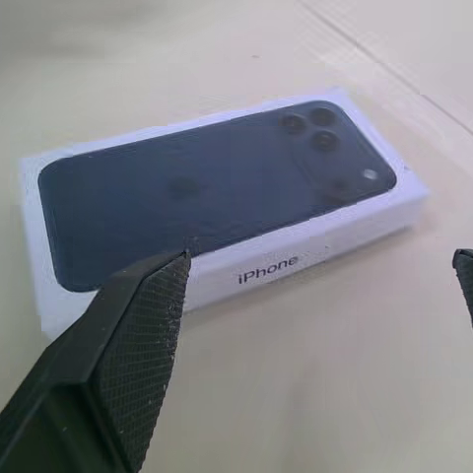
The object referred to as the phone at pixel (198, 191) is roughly 6 inches long.
